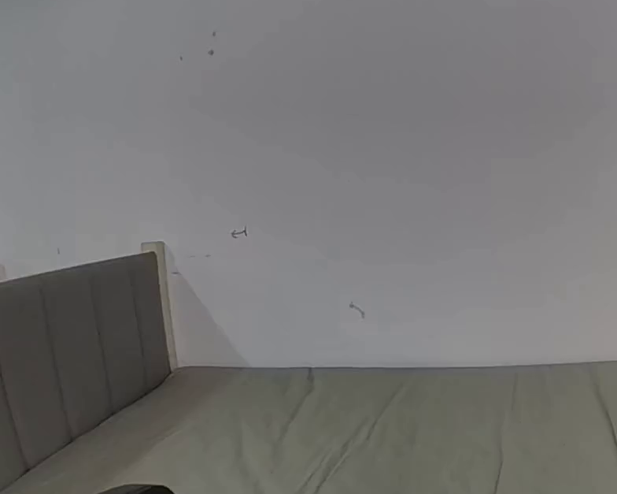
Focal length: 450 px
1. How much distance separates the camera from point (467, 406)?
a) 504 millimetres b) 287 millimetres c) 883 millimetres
c
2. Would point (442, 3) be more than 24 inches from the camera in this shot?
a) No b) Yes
b
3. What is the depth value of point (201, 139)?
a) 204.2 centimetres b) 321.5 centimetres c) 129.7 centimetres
c
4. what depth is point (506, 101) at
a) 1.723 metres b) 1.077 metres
b
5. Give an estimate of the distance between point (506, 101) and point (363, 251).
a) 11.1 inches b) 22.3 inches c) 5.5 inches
b
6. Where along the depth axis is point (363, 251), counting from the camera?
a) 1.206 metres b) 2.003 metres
a
